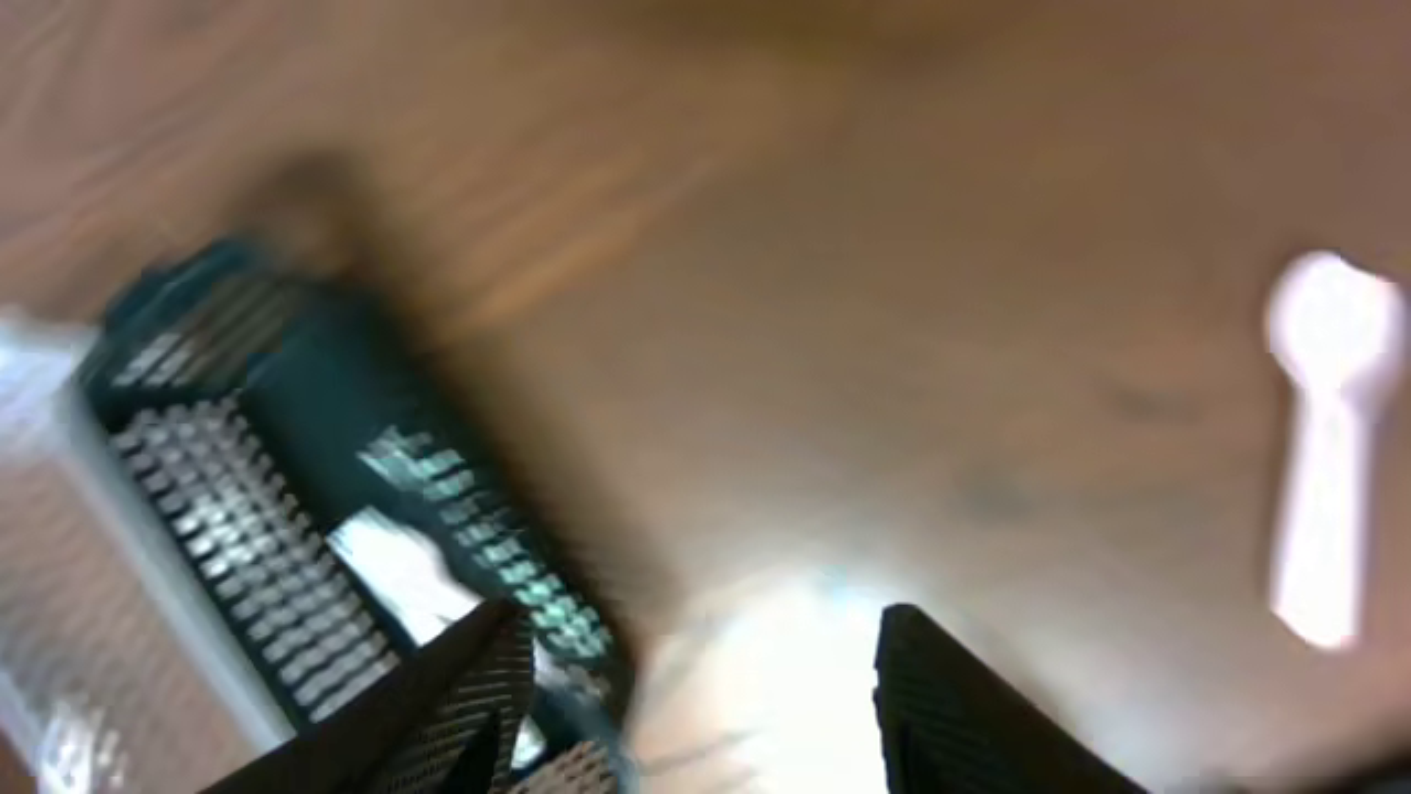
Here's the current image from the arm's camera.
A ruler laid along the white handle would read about 11.1 cm.
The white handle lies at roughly 31.1 cm from the camera.
